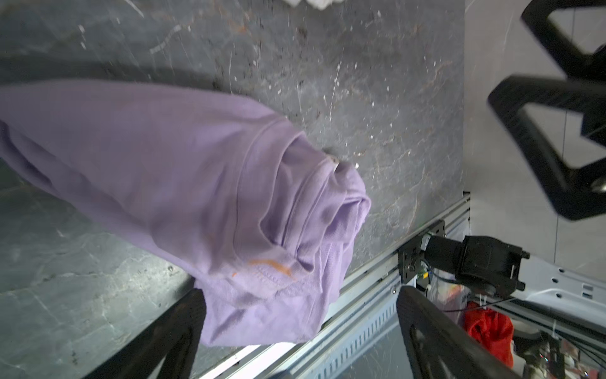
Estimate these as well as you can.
How far is the spot at pixel 430,193 from where the picture was taken (centimeters)? Digits only.

47.6

If you stretched a string from the spot at pixel 290,116 straight to the spot at pixel 430,193, how long would it be (centimeters)? Digits only.

39.5

I want to know how far the spot at pixel 241,79 is from the camera. Give it in centimeters. Digits only.

20.5

What is the distance between the spot at pixel 94,123 and the spot at pixel 98,119, measured point to point (centimeters)? Digits only.

0.3

